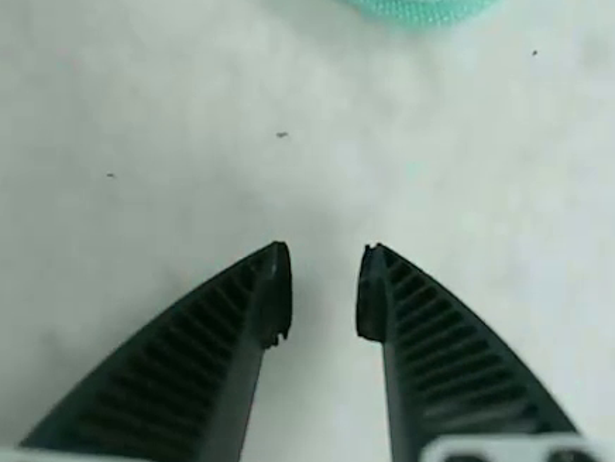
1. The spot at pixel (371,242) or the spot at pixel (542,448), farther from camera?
the spot at pixel (371,242)
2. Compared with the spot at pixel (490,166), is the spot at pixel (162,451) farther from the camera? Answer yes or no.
no
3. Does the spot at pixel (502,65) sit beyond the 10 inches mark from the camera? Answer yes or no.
no
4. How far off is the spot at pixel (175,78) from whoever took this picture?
6.3 inches
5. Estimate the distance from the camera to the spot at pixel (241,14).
6.3 inches
